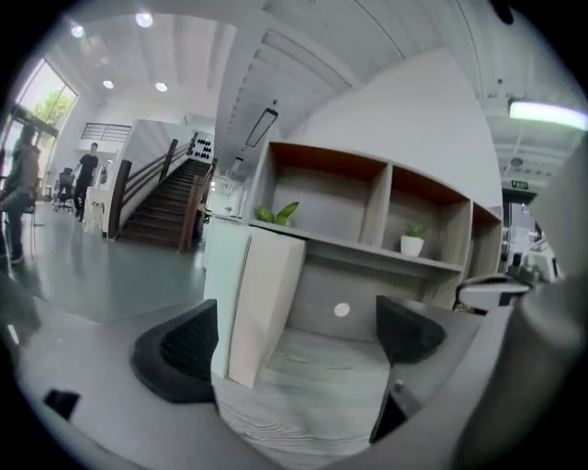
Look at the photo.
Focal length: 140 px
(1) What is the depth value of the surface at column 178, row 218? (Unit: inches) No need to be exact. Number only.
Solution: 89
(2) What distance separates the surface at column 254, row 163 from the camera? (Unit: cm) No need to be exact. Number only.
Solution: 383
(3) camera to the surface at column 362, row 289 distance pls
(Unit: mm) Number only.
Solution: 409
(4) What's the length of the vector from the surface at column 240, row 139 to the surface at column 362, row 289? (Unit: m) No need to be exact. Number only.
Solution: 3.57
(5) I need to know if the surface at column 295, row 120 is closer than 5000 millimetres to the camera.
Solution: Yes.
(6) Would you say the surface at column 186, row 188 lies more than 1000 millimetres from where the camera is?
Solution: Yes.
